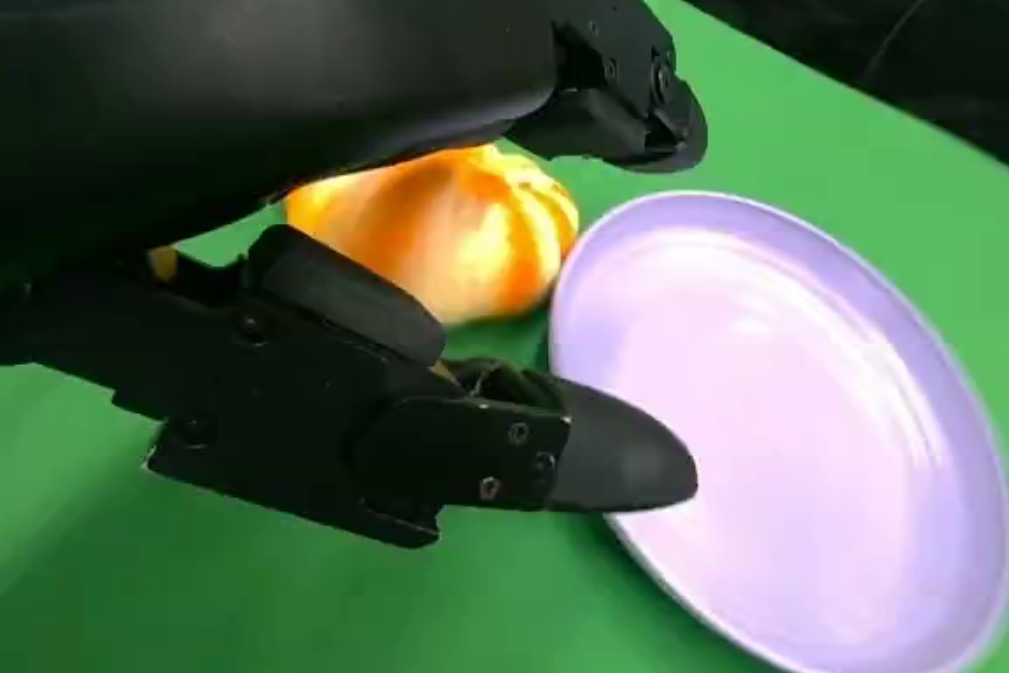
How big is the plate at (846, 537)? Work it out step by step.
Physical span ≈ 19.4 cm
Opposite edges: (581, 240), (989, 648)
Span in the image = √((989 - 581)² + (648 - 240)²) = 577 px
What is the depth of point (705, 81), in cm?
44.5
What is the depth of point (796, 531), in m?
0.253
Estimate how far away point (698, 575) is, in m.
0.227
